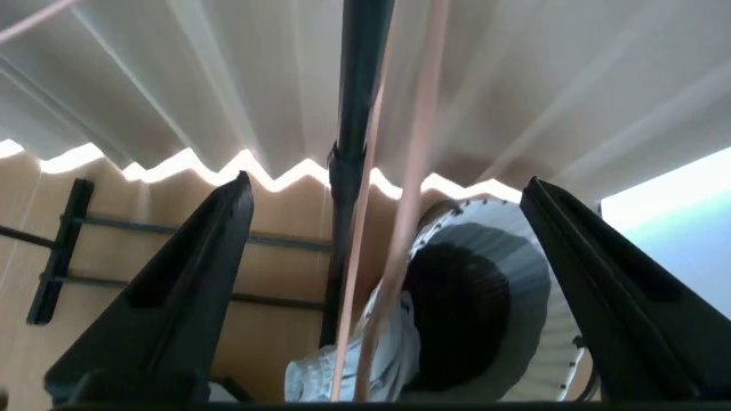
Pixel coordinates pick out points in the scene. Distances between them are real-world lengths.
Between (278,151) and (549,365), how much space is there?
2.490 feet

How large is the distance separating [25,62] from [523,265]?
1.016 metres

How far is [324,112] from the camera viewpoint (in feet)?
2.669

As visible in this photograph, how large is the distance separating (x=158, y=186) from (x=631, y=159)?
1.211m

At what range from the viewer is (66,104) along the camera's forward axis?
0.696 metres

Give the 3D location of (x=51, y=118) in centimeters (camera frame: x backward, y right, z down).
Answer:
(-80.6, -69.0, -19.4)

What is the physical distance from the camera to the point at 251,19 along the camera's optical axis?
554 millimetres

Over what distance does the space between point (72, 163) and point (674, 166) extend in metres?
1.508

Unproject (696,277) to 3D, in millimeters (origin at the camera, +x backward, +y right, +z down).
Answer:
(-805, 732, 159)

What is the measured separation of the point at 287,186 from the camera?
1.046 m

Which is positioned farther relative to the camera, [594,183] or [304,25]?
[594,183]

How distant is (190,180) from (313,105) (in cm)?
45.9

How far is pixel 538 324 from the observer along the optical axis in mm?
747

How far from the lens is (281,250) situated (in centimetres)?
101.0

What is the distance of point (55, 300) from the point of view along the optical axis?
91.0cm

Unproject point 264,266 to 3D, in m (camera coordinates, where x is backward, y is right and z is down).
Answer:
(-0.994, -0.267, 0.163)

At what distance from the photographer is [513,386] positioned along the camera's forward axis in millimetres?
719

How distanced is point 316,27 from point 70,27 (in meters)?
0.384

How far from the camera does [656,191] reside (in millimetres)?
888

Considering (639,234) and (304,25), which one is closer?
(304,25)
